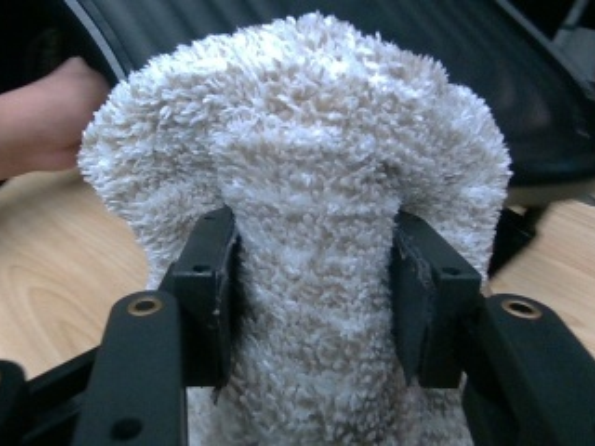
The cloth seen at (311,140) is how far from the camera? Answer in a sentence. The camera is 9cm from the cloth seen at (311,140).
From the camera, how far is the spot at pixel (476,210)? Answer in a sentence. That's 11cm.
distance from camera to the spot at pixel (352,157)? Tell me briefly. 9cm.
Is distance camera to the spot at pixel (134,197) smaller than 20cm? Yes
